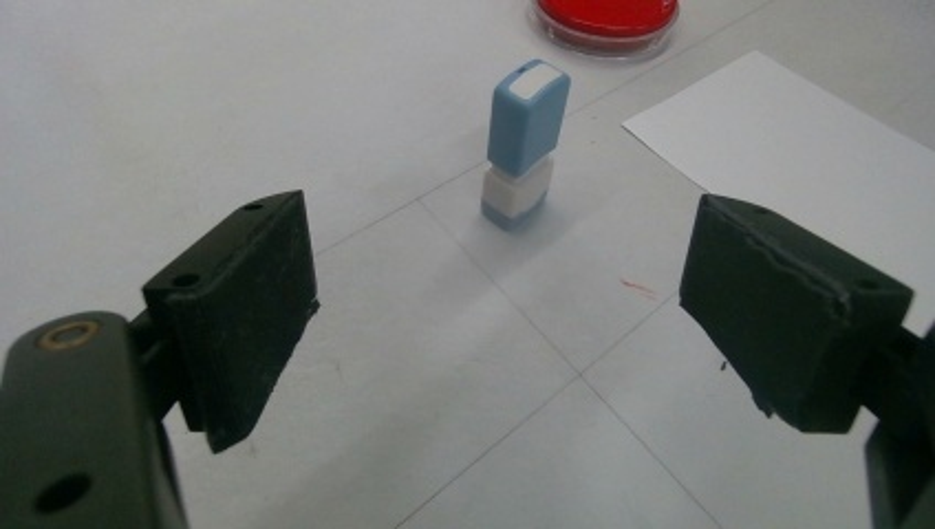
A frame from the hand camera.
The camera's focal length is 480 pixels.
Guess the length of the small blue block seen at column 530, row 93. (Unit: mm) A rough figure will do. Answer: around 35 mm
